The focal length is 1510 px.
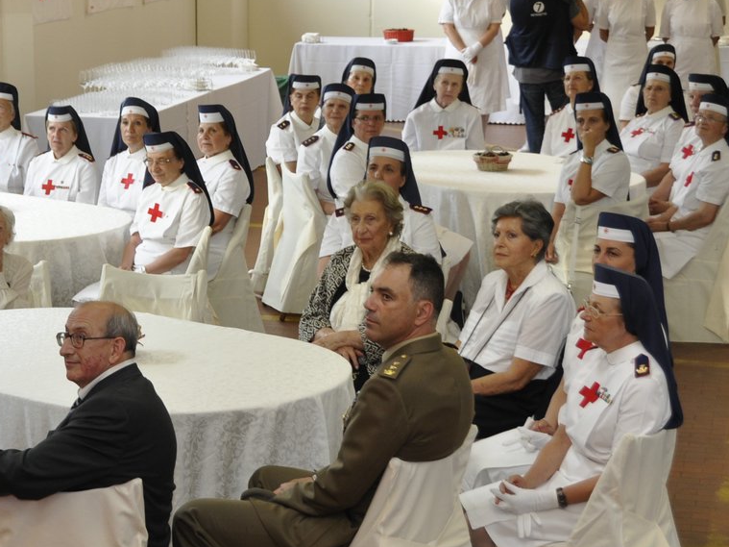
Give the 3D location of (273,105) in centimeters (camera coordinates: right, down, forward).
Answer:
(-79, -146, 1319)

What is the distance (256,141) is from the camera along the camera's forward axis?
500 inches

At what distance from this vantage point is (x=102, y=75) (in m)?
12.0

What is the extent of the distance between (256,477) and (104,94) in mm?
7296

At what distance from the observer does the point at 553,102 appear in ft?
36.0

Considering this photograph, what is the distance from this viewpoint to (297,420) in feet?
14.3

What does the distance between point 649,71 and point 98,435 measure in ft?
19.4

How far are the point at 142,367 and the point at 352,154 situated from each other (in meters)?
3.12

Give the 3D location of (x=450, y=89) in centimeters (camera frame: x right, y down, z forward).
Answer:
(51, -109, 918)

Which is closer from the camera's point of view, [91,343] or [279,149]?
[91,343]

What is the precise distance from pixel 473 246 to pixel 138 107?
177 centimetres

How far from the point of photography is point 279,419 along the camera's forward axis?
432cm

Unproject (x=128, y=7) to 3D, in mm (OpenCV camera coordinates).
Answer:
(-2132, -2404, 13650)

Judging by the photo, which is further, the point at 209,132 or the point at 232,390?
the point at 209,132

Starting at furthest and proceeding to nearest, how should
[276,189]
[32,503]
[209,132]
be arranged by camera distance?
[276,189], [209,132], [32,503]

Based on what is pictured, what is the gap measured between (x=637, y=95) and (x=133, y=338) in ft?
23.6

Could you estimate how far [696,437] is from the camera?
6.36m

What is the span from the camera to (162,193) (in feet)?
22.4

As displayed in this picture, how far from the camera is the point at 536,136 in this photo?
10958mm

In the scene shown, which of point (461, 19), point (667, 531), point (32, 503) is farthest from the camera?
point (461, 19)

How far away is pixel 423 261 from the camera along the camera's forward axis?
12.7 ft

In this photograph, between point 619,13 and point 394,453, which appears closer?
point 394,453

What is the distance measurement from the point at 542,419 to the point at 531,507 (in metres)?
0.64
